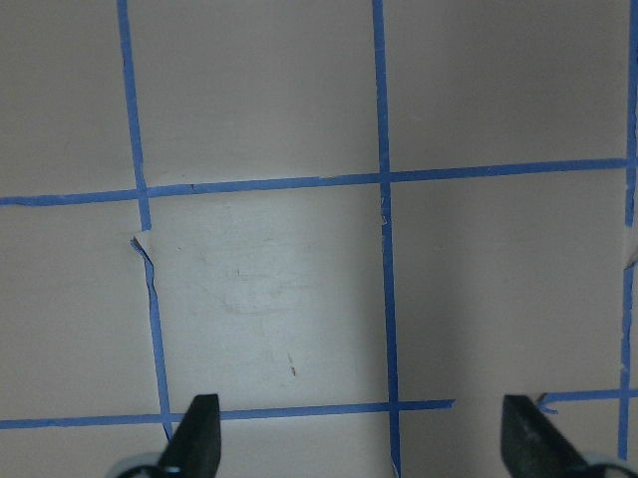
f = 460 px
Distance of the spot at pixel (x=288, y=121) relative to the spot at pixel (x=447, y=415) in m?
0.346
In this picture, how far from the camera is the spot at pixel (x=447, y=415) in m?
0.490
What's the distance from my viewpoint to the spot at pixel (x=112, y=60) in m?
0.445
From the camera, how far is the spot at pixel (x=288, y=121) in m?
0.450
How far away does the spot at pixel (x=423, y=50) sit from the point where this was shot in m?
0.440
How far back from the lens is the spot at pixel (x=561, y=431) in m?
0.490
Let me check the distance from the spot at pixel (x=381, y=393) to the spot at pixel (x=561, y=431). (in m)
0.197
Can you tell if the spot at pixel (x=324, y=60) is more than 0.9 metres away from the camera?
no
